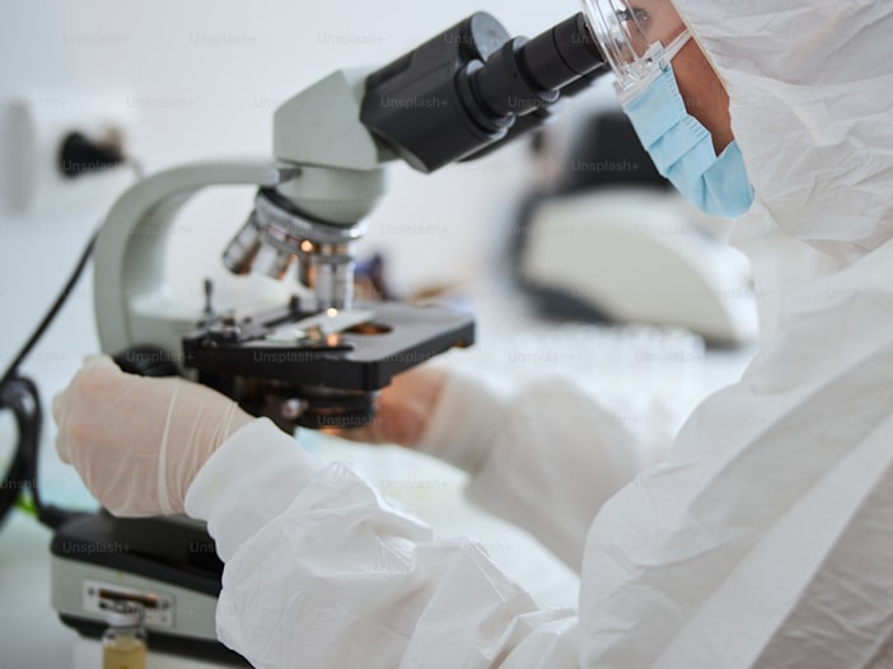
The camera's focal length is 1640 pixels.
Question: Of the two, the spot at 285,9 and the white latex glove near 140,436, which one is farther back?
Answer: spot at 285,9

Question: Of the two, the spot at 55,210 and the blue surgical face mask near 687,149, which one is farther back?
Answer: spot at 55,210

